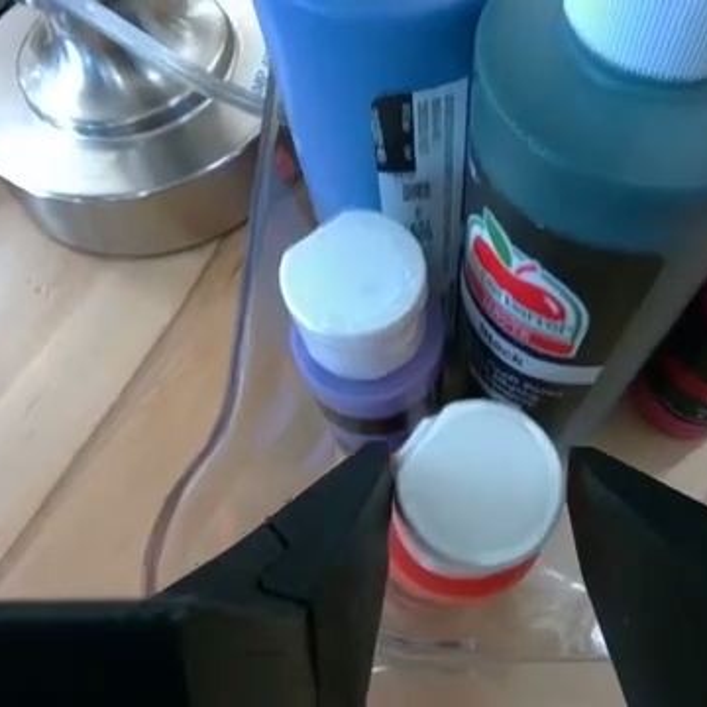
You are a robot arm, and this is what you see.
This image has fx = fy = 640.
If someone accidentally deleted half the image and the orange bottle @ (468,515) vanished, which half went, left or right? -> right
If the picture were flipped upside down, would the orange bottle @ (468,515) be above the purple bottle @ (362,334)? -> yes
